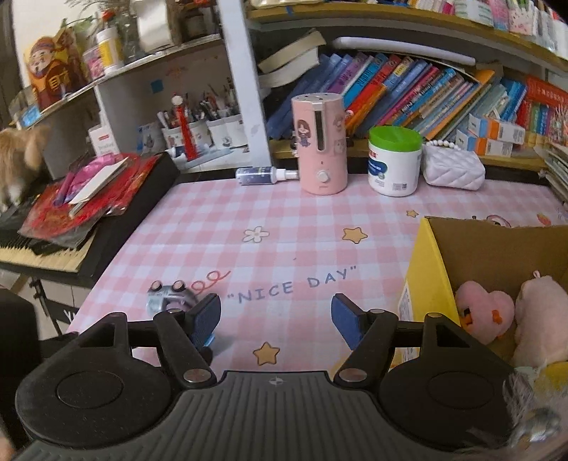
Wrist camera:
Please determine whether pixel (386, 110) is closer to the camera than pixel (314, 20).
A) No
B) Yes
A)
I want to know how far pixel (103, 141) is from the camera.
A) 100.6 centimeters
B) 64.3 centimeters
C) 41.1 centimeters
B)
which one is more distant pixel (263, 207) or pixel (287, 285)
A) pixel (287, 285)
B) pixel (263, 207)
B)
